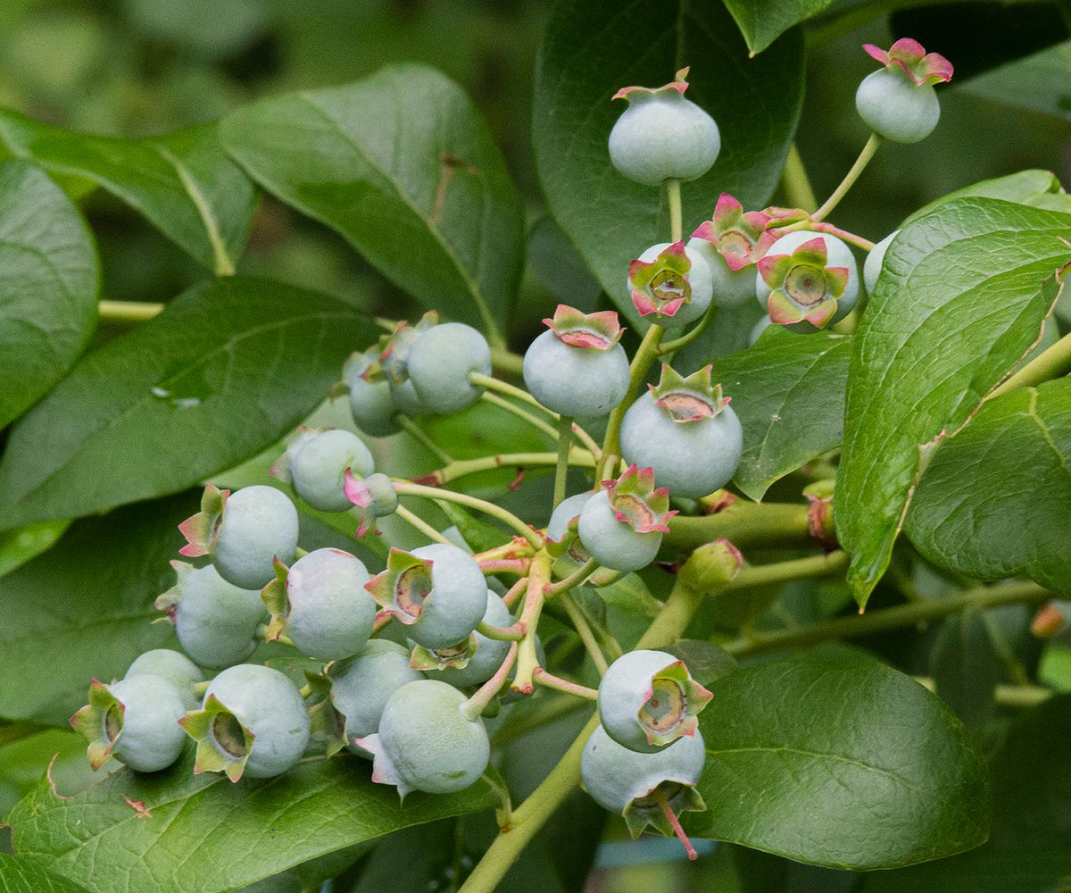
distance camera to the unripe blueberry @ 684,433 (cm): 18.6
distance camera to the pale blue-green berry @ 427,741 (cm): 17.8
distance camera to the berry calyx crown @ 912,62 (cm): 20.5
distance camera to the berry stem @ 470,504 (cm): 19.8
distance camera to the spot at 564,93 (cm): 24.7
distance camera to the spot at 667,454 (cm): 18.6
